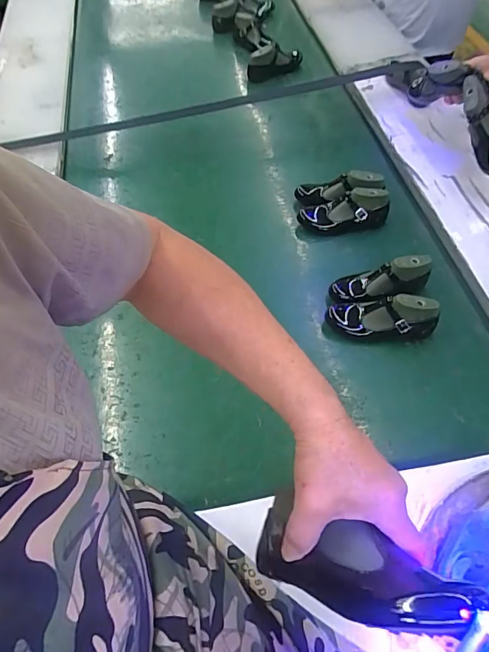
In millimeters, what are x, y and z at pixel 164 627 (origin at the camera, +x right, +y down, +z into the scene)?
(-70, 265, 389)

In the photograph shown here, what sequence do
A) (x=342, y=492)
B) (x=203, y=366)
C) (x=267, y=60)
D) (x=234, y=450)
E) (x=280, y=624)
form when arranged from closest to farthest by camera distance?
(x=342, y=492) < (x=280, y=624) < (x=234, y=450) < (x=203, y=366) < (x=267, y=60)

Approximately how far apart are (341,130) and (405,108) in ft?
0.638

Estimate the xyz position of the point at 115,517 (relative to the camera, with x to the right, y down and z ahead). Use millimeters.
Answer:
(-91, 135, 310)

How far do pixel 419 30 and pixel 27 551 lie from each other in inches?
79.84

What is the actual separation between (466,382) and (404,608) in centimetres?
58.6

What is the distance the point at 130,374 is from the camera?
82.6 cm

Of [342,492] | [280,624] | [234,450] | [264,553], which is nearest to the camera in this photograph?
[342,492]

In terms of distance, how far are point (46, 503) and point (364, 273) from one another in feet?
2.560

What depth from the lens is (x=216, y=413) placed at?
775mm

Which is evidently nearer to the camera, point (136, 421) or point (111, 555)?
point (111, 555)

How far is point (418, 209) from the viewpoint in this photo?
3.324 ft

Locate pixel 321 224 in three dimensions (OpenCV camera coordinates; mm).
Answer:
(177, -235, 1017)

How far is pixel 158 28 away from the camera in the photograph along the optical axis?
75.66 inches

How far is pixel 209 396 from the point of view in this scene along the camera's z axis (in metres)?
0.794

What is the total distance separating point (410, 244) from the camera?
976mm

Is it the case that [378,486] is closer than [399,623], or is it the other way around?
[399,623]

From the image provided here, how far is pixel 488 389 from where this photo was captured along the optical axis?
77.0 centimetres

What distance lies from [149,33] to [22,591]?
234.5 cm

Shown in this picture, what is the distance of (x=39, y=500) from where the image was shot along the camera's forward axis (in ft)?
0.731

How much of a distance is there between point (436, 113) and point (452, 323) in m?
0.695

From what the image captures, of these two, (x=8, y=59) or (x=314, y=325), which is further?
(x=8, y=59)

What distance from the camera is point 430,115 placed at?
1.219 metres
